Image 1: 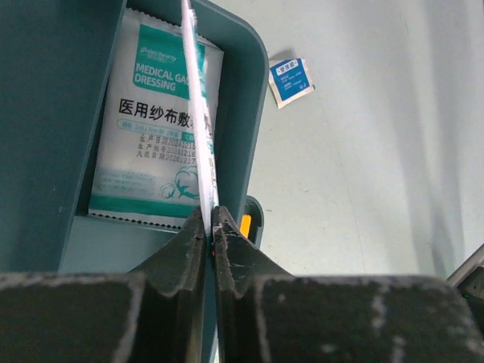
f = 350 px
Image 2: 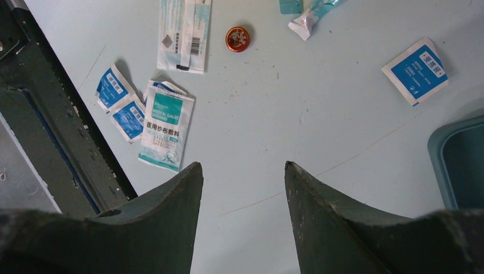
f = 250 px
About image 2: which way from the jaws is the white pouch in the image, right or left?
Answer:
left
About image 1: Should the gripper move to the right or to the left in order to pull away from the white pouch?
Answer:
right
